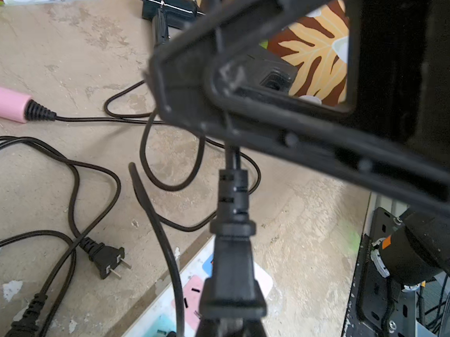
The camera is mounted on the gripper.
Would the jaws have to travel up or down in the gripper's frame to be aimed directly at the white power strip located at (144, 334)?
Down

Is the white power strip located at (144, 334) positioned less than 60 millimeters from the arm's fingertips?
Nope

